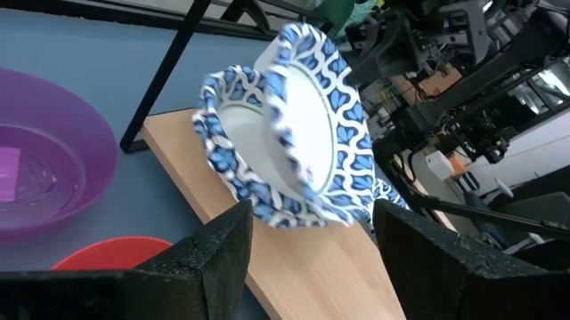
- Which way in the frame, right or left, does the red bowl near x=118, y=253 need to be nudged to align with the gripper? Answer in JSON.
- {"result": "right"}
- To line the gripper up with the purple bowl near x=58, y=145 along the image's horizontal axis, should it move left or right? Answer in JSON.
- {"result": "left"}
- The purple bowl near x=58, y=145 is the goal: which vertical direction on screen gets the red bowl near x=118, y=253 there? Answer in JSON.
- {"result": "up"}
